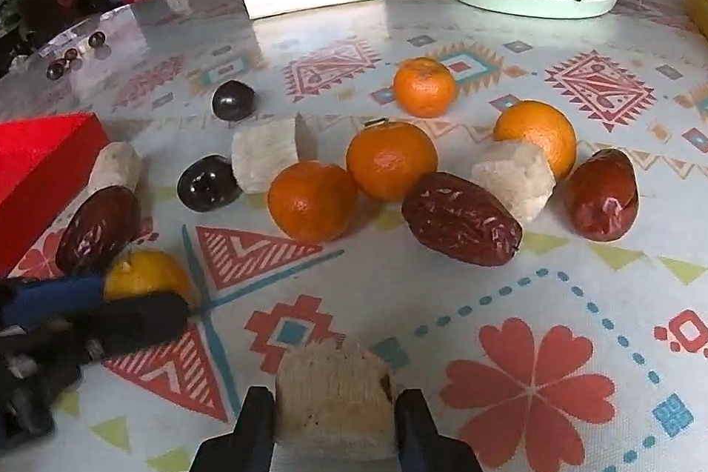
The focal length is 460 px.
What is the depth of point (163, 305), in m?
0.140
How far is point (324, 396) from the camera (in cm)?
10.8
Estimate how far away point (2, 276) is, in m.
0.222
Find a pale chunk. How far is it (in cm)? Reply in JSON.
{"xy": [335, 402], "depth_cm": 10.7}
